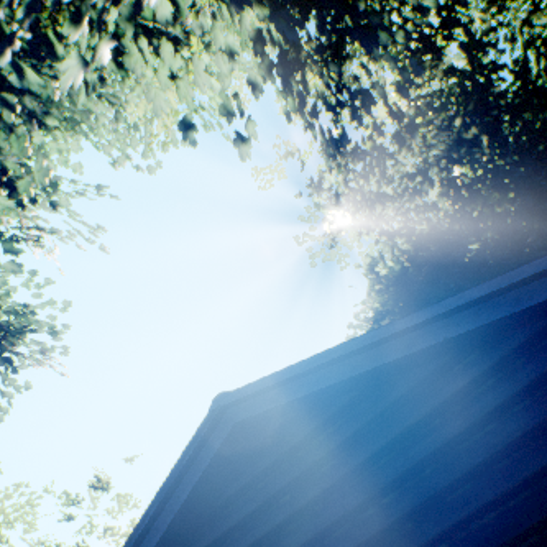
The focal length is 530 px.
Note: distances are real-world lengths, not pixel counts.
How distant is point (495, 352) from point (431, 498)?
104 centimetres

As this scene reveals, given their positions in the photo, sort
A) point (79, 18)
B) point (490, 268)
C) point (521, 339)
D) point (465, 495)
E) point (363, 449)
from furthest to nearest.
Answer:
point (490, 268), point (79, 18), point (363, 449), point (521, 339), point (465, 495)

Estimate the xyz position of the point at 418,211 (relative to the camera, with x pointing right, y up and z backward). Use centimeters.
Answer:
(527, 211, -2000)

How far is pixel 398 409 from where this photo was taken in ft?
11.9

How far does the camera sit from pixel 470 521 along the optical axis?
9.91ft

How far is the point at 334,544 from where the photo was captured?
3.45m

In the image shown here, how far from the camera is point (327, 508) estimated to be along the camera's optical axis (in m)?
3.60

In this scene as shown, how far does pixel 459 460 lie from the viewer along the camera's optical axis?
3228mm

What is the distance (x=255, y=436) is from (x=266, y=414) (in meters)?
0.55

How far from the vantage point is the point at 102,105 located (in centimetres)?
1702

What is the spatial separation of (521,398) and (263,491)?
80.4 inches

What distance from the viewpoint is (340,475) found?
12.0 ft

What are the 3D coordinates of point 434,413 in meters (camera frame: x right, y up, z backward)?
(1.09, -0.95, -3.47)

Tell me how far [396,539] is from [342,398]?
1.10 meters

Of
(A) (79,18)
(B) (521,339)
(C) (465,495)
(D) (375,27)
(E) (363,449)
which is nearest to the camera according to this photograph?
(C) (465,495)

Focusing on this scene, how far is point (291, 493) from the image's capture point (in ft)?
12.6

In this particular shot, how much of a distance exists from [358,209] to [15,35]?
15.9 m

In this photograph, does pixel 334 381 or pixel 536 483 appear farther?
pixel 334 381

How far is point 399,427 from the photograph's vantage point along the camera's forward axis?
356cm

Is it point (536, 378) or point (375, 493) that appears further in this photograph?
point (375, 493)

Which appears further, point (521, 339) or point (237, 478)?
point (237, 478)

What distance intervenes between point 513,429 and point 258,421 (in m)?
1.90

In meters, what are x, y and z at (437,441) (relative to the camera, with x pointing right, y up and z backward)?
(1.09, -1.12, -3.36)
